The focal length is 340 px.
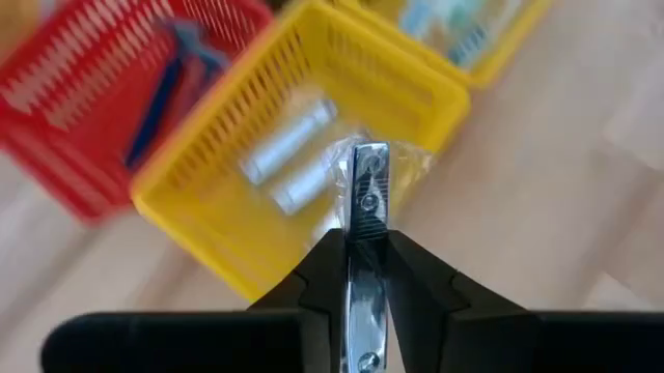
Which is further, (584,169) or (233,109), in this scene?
(584,169)

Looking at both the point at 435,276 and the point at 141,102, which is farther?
the point at 141,102

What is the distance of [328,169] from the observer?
222mm

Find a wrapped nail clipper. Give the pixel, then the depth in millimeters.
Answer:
(365, 187), 99 millimeters

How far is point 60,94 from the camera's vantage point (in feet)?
0.745

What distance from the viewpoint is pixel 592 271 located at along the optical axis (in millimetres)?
214

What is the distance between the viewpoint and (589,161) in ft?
0.745

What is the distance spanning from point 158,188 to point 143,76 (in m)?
0.113

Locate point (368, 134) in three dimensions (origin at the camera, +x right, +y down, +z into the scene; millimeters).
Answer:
(23, -38, 230)

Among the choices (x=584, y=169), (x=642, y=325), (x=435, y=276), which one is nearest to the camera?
(x=642, y=325)

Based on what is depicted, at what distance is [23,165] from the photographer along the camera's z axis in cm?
17.8

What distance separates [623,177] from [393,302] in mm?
228

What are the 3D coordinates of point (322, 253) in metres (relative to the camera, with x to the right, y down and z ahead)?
(-0.003, 0.016, 0.087)

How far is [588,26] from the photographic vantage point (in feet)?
0.805

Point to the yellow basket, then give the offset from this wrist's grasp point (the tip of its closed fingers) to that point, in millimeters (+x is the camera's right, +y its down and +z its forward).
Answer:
(217, 197), offset (-89, -14, 115)

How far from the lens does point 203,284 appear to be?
218 mm

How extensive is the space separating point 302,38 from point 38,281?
23.7 centimetres

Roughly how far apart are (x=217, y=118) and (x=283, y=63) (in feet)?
0.184

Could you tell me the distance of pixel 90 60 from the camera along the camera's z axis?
0.230 meters
